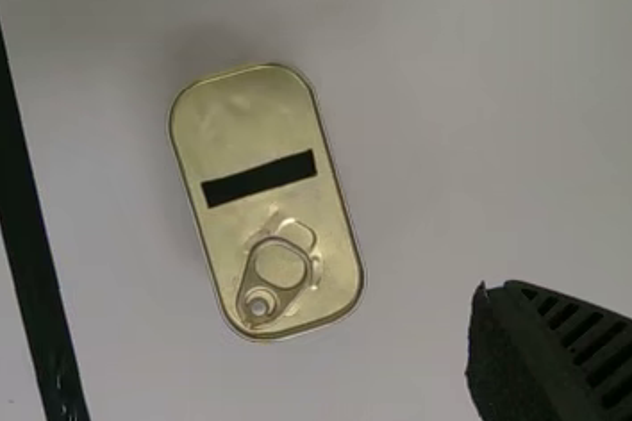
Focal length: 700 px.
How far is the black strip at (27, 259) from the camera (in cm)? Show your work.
Physical size: about 1.8 cm
Opposite edges: (8, 264), (50, 255)
Size in the image = sqrt((50 - 8)^2 + (264 - 255)^2) = 43 px
Depth = focal length * physical size / size in the image = 700 * 1.8 / 43 = 29.3 cm
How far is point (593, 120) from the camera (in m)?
0.32
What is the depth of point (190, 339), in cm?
30.6
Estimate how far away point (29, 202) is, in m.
0.30
